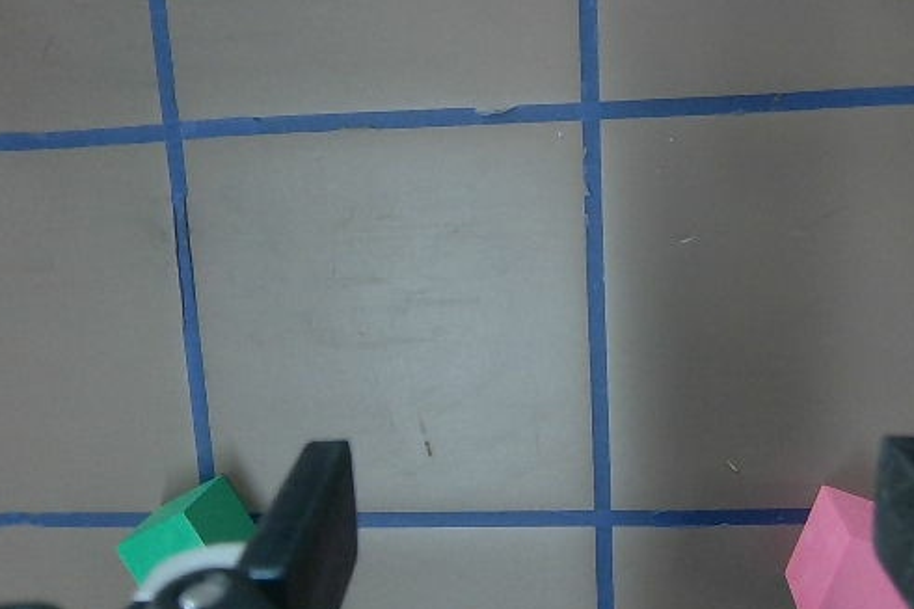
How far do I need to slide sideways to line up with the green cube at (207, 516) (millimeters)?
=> 216 left
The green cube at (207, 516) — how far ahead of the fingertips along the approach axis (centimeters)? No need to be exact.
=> 30
